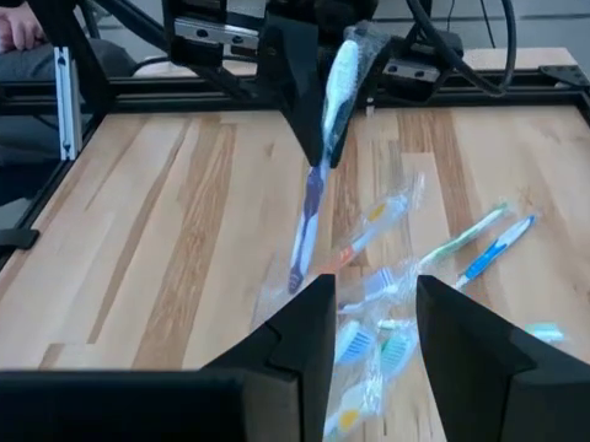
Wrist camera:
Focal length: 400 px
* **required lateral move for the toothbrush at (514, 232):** right
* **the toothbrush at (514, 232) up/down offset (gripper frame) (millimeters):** down 107
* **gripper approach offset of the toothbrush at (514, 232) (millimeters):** 306
